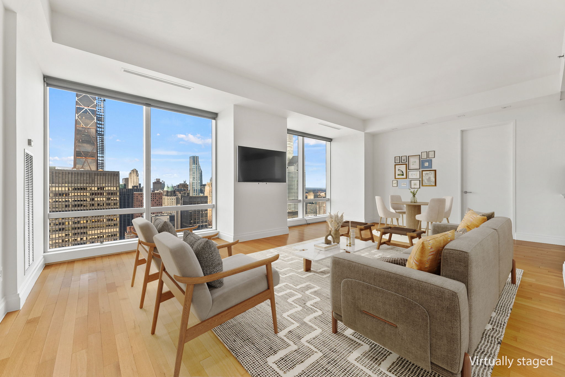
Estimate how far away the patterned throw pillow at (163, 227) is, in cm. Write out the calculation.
Endpoints: (152, 223), (176, 231)
True span ≈ 22.6 cm
Span in the image = √((176 − 152)² + (231 − 223)²) = 25 px
Focal length ≈ 230 px
Depth = focal length × true span / span in the image = 230 × 22.6 / 25 = 207.9 cm
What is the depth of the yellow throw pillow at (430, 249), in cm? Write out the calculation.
Endpoints: (452, 230), (432, 273)
True span ≈ 29.7 cm
Span in the image = √((452 − 432)² + (273 − 230)²) = 47 px
Depth = focal length × true span / span in the image = 230 × 29.7 / 47 = 145.3 cm
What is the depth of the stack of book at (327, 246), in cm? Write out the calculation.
Endpoints: (314, 246), (338, 246)
True span ≈ 31.8 cm
Span in the image = 338 − 314 = 24 px
Depth = focal length × true span / span in the image = 230 × 31.8 / 24 = 304.8 cm
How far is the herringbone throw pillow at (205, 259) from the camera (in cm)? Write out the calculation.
Endpoints: (186, 230), (218, 287)
True span ≈ 44.0 cm
Span in the image = √((218 − 186)² + (287 − 230)²) = 65 px
Depth = focal length × true span / span in the image = 230 × 44.0 / 65 = 155.7 cm
